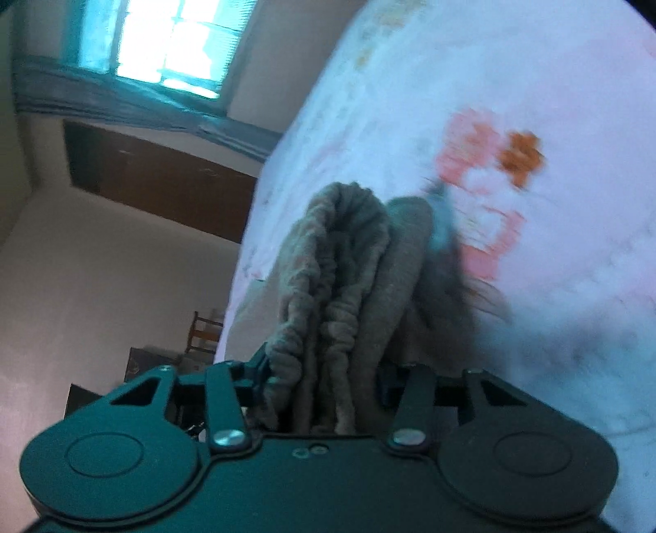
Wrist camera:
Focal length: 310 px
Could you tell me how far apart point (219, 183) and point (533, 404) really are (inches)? 95.1
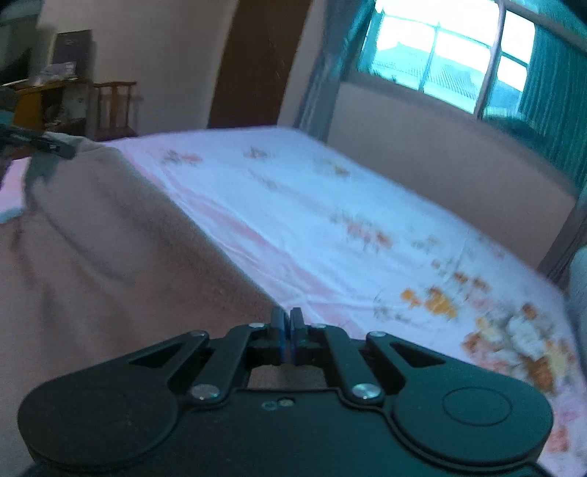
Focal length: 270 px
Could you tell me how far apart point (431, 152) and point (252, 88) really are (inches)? 56.5
